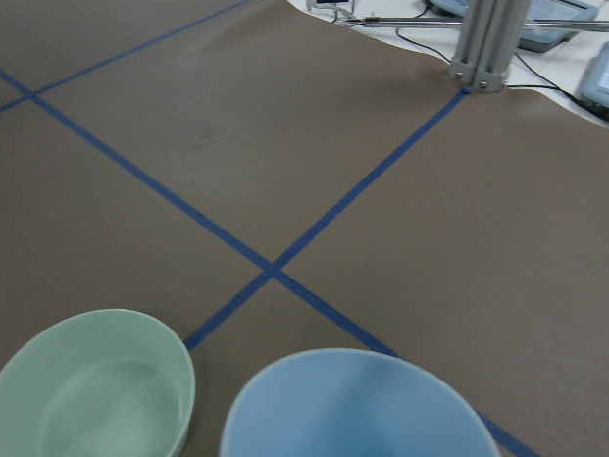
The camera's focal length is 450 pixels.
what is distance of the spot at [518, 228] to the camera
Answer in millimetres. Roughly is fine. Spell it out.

four hundred nine millimetres

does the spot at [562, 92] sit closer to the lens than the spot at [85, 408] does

no

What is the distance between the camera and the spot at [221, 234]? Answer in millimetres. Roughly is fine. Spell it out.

three hundred ninety-eight millimetres

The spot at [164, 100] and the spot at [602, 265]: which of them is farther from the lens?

the spot at [164, 100]

